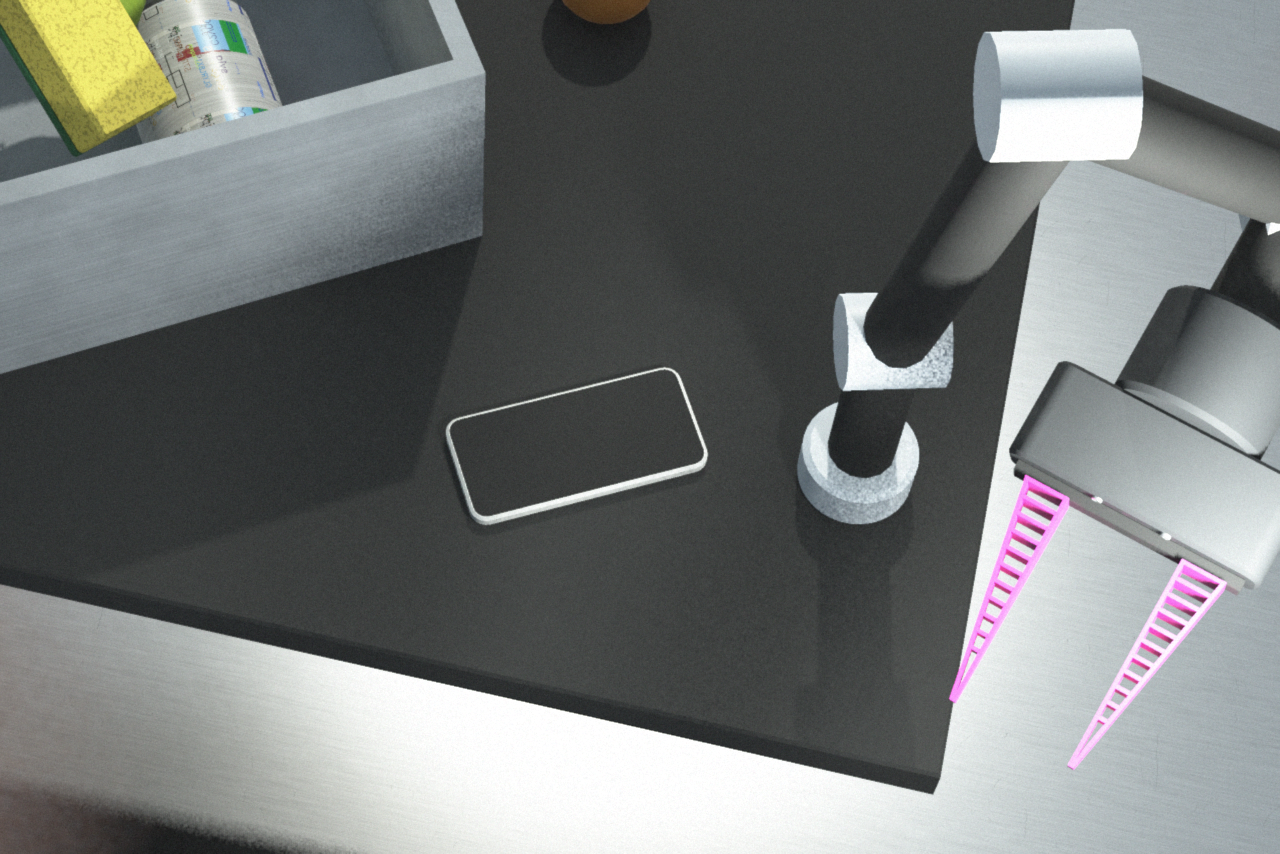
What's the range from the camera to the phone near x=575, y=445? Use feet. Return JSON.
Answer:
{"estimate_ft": 5.2}
